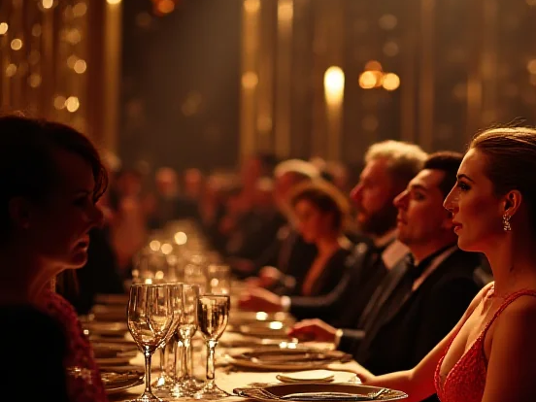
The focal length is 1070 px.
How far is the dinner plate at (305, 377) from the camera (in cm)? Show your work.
Edges: (276, 377), (334, 376)
Real span ≈ 14.4 cm
Span in the image = sqrt((334 - 276)^2 + (377 - 376)^2) = 58 px
Depth = focal length * real span / span in the image = 1070 * 14.4 / 58 = 265.7 cm
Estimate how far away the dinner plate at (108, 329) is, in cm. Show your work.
Edges: (83, 328), (127, 329)
Real span ≈ 15.3 cm
Span in the image = sqrt((127 - 83)^2 + (329 - 328)^2) = 44 px
Depth = focal length * real span / span in the image = 1070 * 15.3 / 44 = 372.1 cm
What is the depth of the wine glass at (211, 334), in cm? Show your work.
Edges: (214, 294), (211, 399)
Real span ≈ 24.0 cm
Span in the image = sqrt((214 - 211)^2 + (399 - 294)^2) = 105 px
Depth = focal length * real span / span in the image = 1070 * 24.0 / 105 = 244.6 cm
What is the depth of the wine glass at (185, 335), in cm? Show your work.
Edges: (192, 284), (183, 397)
Real span ≈ 26.1 cm
Span in the image = sqrt((192 - 183)^2 + (397 - 284)^2) = 113 px
Depth = focal length * real span / span in the image = 1070 * 26.1 / 113 = 247.1 cm
